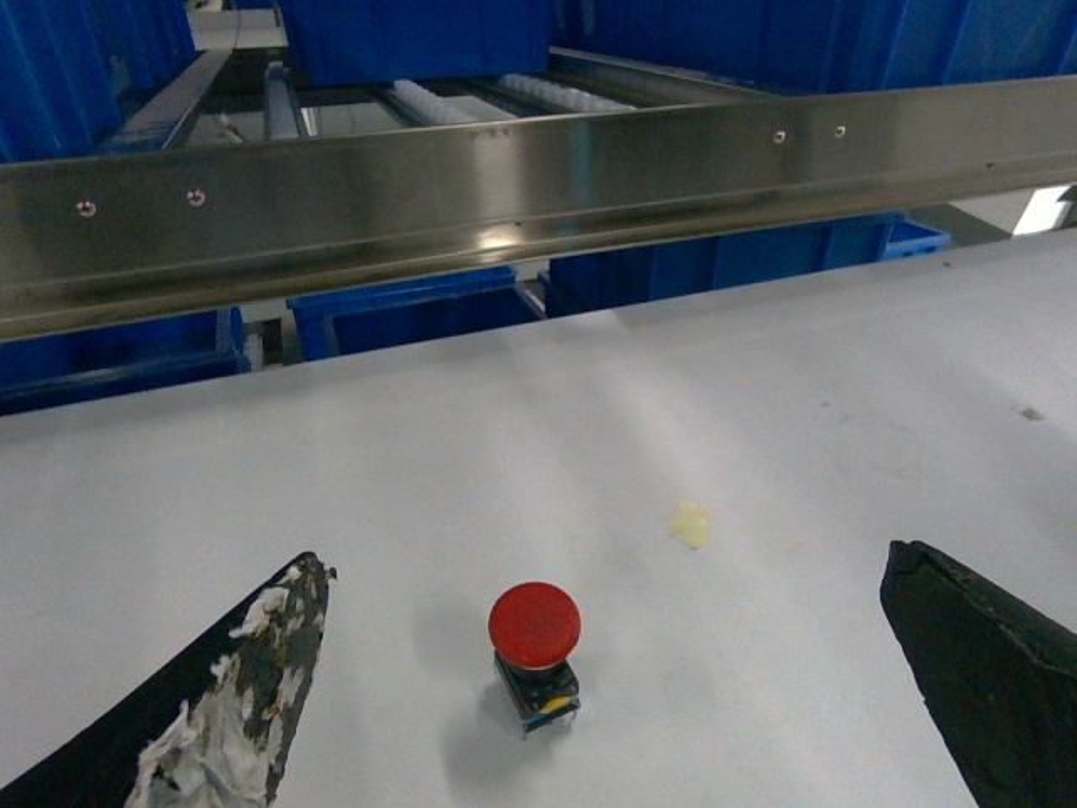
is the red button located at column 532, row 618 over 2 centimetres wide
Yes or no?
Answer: Yes
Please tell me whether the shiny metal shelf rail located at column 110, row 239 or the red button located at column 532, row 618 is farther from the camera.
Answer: shiny metal shelf rail
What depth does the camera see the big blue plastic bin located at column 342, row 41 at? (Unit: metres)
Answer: 0.794
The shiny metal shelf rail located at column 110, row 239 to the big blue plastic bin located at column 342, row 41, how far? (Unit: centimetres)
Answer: 53.2
